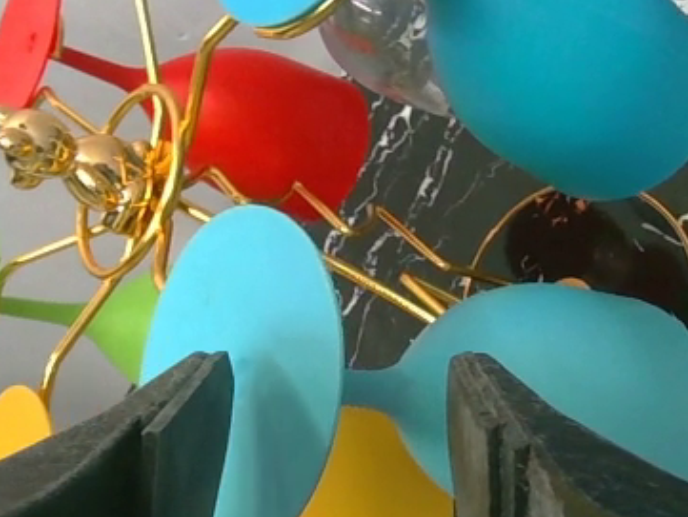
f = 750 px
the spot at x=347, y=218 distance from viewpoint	61.5 centimetres.
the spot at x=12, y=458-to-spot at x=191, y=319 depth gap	8.5 centimetres.
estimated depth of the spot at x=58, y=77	59.4 centimetres.
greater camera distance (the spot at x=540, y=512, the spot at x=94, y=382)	The spot at x=94, y=382.
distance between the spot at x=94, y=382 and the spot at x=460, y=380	73.9 centimetres.
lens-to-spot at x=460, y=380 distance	13.3 centimetres.
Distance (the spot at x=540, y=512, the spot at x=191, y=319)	11.3 centimetres.
